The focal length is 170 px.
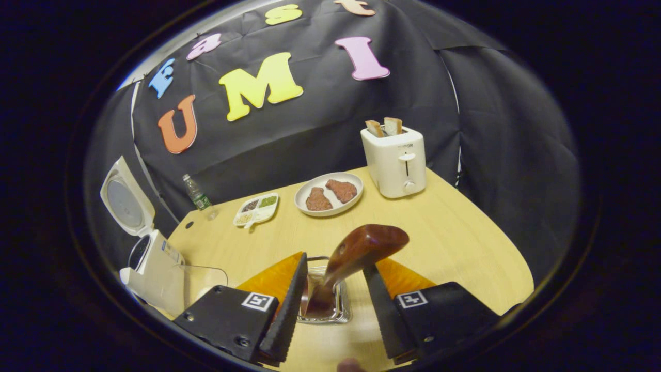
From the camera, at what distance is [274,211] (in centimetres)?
46.5

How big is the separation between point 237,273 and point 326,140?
1.954ft

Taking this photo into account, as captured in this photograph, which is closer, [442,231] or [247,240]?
[442,231]

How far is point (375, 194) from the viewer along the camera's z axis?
429mm

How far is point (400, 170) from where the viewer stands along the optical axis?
333 millimetres

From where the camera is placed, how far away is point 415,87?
0.542m

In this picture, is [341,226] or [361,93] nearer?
[341,226]

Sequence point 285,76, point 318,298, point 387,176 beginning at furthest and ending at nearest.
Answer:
point 285,76
point 387,176
point 318,298

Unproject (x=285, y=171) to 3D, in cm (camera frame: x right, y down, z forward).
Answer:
(-19.5, -8.9, 68.2)

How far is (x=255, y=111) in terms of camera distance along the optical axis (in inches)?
22.32

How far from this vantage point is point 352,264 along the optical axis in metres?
0.095

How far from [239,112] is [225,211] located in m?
0.474

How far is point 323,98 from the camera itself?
56.6 cm

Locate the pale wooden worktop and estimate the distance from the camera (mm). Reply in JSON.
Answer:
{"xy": [444, 232], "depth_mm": 251}

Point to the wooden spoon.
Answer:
(351, 258)

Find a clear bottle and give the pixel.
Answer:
[196,194]

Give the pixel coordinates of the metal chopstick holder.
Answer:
(341, 312)

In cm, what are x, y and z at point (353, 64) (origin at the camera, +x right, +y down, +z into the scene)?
(9.3, -59.1, 49.8)

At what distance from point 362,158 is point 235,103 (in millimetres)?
634

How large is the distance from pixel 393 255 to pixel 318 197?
0.283 metres

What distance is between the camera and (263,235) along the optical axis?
0.388 metres

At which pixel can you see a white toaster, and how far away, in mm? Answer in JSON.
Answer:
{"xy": [395, 160], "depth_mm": 324}

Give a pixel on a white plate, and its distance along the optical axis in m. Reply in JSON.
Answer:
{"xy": [304, 192], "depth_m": 0.512}
